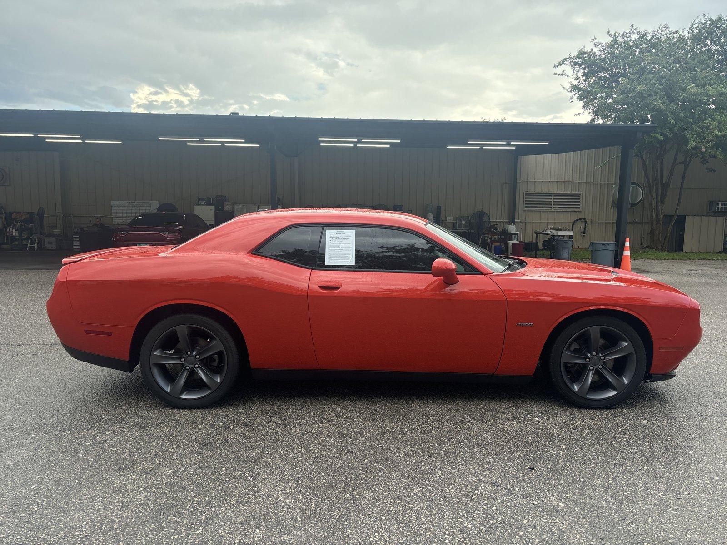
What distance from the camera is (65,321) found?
335 centimetres

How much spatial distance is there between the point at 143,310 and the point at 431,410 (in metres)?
2.17

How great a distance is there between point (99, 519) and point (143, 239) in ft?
27.9

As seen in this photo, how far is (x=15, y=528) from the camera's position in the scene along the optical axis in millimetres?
2021

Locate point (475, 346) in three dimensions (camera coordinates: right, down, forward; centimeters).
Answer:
(79, 52, 324)

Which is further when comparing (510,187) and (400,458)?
(510,187)

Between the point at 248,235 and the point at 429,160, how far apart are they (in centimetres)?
1616

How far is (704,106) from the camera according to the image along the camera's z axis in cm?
1518

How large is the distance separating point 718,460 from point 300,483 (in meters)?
2.38

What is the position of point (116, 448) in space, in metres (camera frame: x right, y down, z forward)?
(-1.48, 1.05, 2.76)

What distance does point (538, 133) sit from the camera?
1172cm

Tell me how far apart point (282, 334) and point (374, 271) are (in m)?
0.79

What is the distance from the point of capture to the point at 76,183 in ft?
59.6

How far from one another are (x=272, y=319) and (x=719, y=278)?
39.3 ft

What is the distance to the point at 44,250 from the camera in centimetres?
1720

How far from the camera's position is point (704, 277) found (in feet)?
36.4

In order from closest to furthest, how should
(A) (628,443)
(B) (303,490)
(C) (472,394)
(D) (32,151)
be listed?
(B) (303,490), (A) (628,443), (C) (472,394), (D) (32,151)

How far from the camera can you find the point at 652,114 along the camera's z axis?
612 inches

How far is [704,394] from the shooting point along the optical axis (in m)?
3.64

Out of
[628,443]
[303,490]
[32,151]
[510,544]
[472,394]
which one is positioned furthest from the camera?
[32,151]

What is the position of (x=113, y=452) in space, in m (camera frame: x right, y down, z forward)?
(-1.47, 1.06, 2.71)

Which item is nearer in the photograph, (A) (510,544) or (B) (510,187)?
(A) (510,544)

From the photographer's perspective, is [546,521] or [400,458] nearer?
[546,521]
